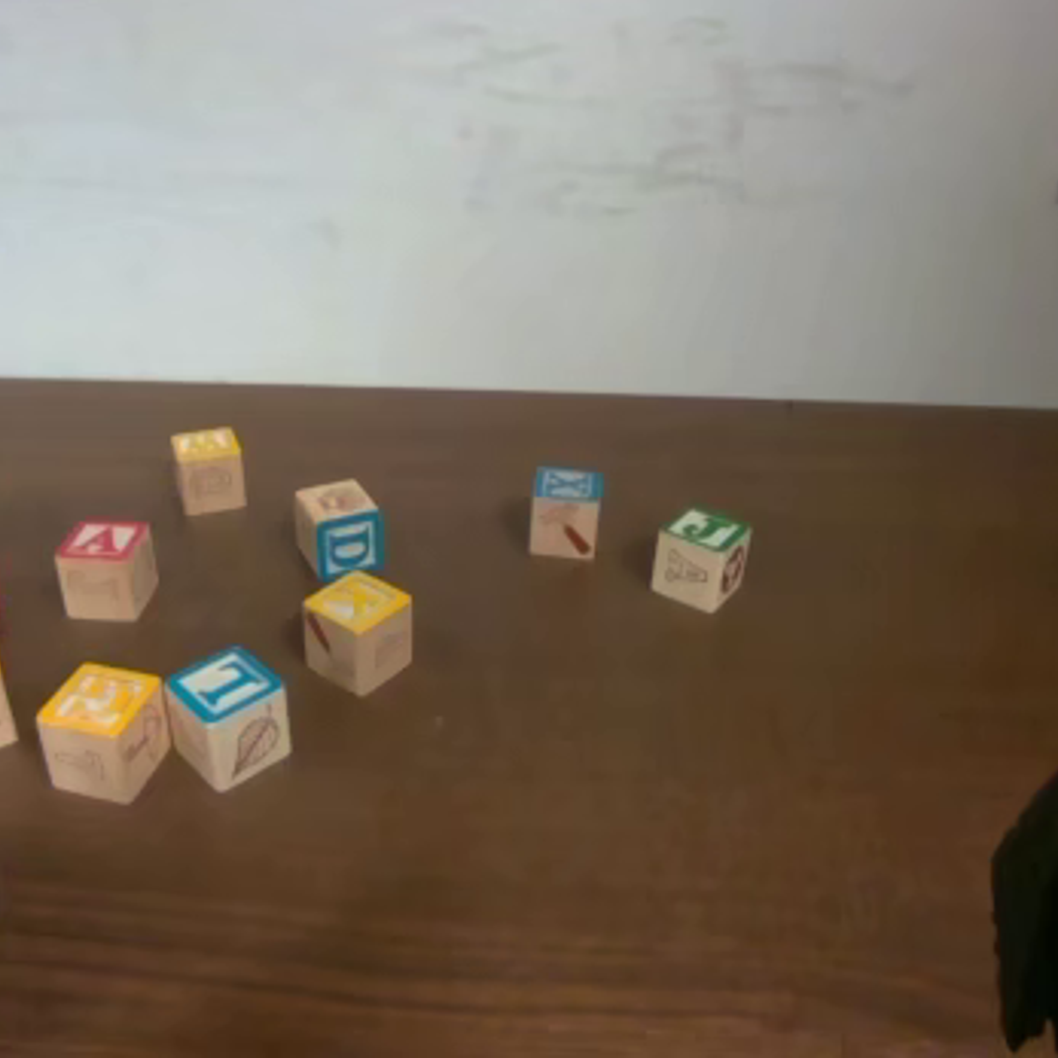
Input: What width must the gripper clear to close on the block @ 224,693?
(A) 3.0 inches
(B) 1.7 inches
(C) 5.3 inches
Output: B
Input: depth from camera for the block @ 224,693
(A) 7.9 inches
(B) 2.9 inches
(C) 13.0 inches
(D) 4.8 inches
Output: C
